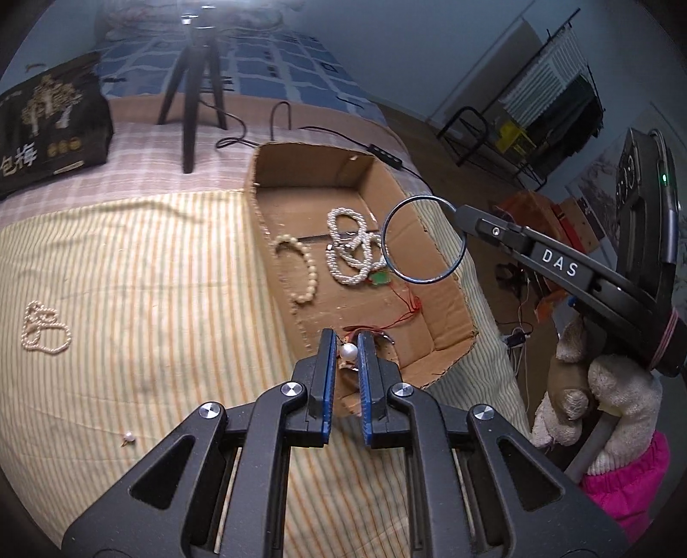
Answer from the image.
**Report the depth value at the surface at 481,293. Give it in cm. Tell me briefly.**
The camera sees the surface at 481,293 at a depth of 40.8 cm.

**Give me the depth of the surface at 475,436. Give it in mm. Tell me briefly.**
The surface at 475,436 sits 57 mm from the camera.

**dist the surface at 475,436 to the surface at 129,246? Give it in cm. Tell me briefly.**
Measured in 3D, the distance from the surface at 475,436 to the surface at 129,246 is 28.1 cm.

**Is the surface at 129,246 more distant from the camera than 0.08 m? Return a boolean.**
True

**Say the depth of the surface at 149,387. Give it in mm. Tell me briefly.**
From where the picture was taken, the surface at 149,387 is about 148 mm away.

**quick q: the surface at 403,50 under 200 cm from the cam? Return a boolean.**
True

